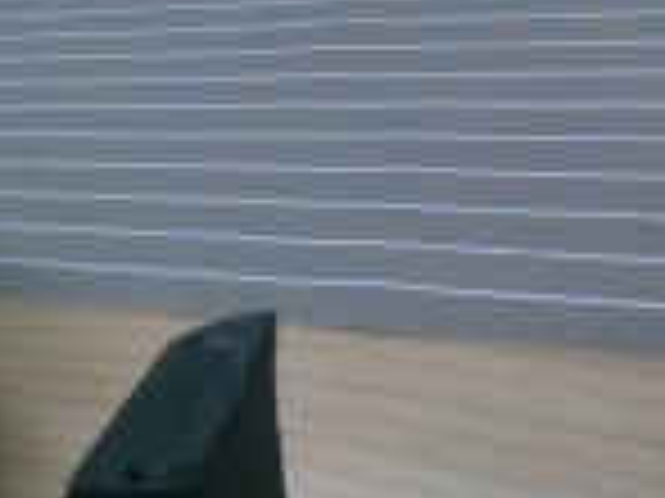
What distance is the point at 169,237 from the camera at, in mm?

roughly 266 millimetres

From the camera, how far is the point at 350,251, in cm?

roughly 24.0 centimetres

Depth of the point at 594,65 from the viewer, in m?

roughly 0.258 metres

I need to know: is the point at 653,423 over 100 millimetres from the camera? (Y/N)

Y

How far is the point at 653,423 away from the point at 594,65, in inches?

roughly 4.4 inches

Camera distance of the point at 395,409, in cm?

roughly 20.4 centimetres

